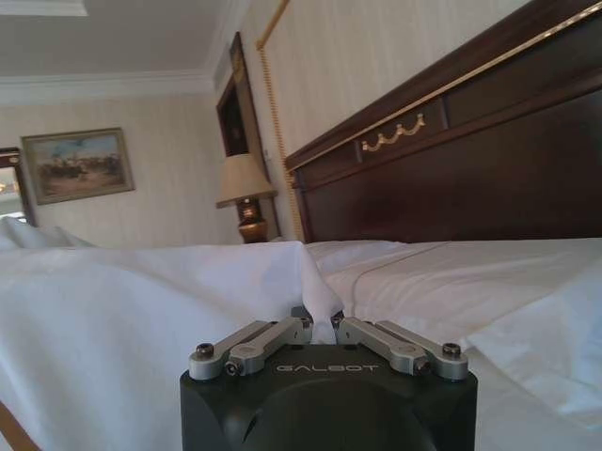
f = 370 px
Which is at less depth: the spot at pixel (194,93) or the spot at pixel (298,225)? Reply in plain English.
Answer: Between the spot at pixel (194,93) and the spot at pixel (298,225), the one that comes first in depth is the spot at pixel (298,225).
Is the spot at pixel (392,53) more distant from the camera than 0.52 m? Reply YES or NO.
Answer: YES
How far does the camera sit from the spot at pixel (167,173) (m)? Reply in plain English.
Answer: The distance between the lens and the spot at pixel (167,173) is 3.60 m.
